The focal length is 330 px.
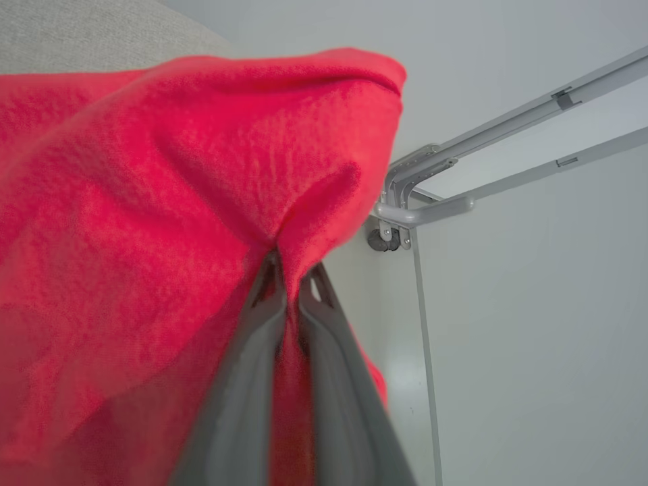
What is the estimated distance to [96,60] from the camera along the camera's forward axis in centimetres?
19.0

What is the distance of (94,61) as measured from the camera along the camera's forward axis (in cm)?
18.8

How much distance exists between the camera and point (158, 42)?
0.227 metres

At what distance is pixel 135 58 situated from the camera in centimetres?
21.0
